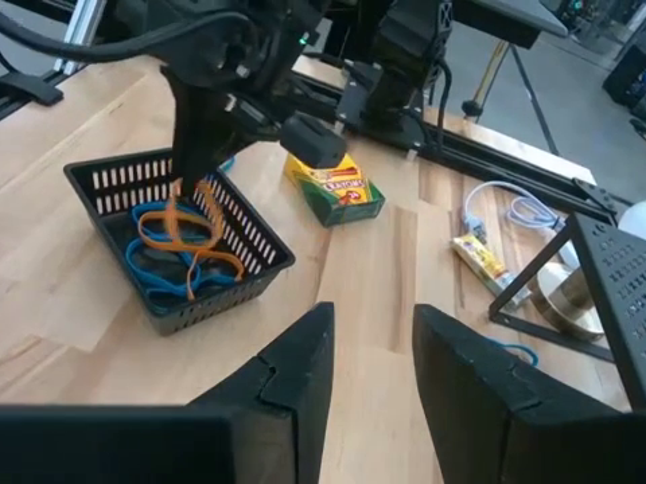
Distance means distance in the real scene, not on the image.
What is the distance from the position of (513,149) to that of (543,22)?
35.8 centimetres

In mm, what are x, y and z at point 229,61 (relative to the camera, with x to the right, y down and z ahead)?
(-53, -103, 251)

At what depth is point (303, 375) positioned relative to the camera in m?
0.07

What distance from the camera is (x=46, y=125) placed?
436 millimetres

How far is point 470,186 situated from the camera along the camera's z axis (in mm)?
600

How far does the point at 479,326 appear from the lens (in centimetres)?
42.0

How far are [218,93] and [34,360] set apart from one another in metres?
0.21

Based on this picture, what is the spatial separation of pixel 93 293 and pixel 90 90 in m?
0.28

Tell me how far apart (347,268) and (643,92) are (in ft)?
15.82

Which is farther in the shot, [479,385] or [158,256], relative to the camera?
[158,256]

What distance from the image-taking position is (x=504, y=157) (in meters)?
0.64

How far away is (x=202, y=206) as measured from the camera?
405 millimetres

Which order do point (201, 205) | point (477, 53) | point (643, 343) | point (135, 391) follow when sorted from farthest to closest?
1. point (477, 53)
2. point (201, 205)
3. point (135, 391)
4. point (643, 343)

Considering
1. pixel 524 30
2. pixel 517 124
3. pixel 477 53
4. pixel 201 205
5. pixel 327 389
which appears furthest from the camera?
pixel 477 53

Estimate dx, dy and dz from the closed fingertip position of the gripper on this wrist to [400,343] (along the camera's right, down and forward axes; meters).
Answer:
(0.052, 0.069, 0.268)

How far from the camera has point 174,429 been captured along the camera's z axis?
1.33 inches

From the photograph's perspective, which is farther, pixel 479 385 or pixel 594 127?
pixel 594 127

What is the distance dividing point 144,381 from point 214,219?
146mm

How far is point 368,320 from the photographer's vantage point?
0.38m

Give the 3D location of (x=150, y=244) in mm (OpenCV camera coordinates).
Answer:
(-141, 2, 363)

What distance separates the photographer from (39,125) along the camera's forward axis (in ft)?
1.42

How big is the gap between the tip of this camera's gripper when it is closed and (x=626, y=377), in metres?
0.21

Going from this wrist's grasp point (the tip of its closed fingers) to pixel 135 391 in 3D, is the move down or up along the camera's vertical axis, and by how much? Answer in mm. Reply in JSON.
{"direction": "down", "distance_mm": 79}

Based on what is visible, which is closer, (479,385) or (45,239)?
(479,385)

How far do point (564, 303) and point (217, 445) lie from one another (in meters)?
0.50

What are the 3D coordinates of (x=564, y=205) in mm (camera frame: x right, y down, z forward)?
(348, -53, 612)

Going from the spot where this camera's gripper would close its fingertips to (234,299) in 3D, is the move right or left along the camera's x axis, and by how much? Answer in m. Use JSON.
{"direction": "left", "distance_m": 0.083}
